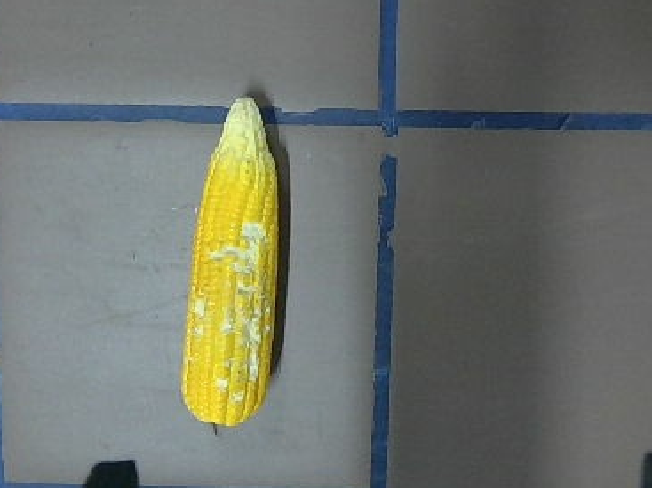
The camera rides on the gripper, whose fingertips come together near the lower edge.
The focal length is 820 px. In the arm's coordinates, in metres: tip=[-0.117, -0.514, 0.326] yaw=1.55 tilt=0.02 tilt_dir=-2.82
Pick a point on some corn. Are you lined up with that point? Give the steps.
Corn: pixel (230, 329)
Where the gripper would land: (348, 226)
Gap right in the picture ~ -0.067 m
Gap up in the picture ~ -0.048 m
Picture right, in the arm's axes = (cos(yaw), sin(yaw)) = (cos(1.55), sin(1.55)) = (0.021, 1.000)
Picture up, in the arm's axes = (-sin(yaw), cos(yaw)) = (-1.000, 0.021)
Move = gap right * picture right + gap up * picture up = -0.067 * (0.021, 1.000) + (-0.048) * (-1.000, 0.021) = (0.047, -0.068) m
New position = tip + move = (-0.117, -0.514) + (0.047, -0.068) = (-0.070, -0.582) m
Length of the move = sqrt(0.047**2 + (-0.068)**2) = 0.083 m
Lined up (within 0.02 m)? 0.083 >= 0.02, so no
